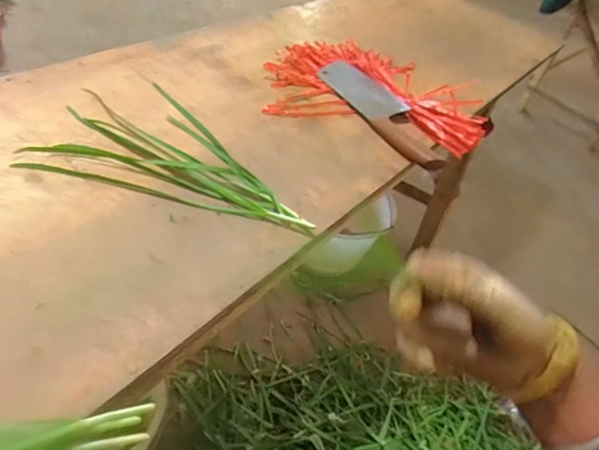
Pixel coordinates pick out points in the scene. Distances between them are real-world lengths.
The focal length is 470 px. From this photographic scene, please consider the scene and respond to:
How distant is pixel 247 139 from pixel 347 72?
0.877ft

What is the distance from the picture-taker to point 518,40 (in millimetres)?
1042

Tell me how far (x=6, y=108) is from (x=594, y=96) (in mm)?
2374

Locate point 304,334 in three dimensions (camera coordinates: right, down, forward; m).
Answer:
(0.012, 0.270, 1.148)

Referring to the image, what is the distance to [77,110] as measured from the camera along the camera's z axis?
574 mm

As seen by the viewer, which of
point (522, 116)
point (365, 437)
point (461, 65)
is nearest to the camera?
point (365, 437)

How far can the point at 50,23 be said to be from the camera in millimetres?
2274

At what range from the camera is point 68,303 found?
15.00 inches

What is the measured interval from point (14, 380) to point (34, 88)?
41.6 cm

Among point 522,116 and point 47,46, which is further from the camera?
point 522,116

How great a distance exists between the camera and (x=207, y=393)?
38.30 inches

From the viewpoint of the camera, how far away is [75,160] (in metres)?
0.510

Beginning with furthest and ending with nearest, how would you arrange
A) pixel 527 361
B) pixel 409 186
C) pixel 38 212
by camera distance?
pixel 409 186, pixel 38 212, pixel 527 361

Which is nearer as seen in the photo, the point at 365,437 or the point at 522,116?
the point at 365,437

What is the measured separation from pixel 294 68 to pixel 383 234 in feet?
1.875

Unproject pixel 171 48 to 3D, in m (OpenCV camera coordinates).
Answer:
(-0.205, -0.282, 0.746)

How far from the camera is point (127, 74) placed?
2.182ft

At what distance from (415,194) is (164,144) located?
0.957m

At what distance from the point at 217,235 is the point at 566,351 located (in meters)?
0.312

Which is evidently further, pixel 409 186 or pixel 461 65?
pixel 409 186

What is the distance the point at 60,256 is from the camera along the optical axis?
0.415 meters

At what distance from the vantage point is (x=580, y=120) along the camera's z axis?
231.9 cm

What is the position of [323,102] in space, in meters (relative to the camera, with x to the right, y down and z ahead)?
(0.036, -0.184, 0.703)
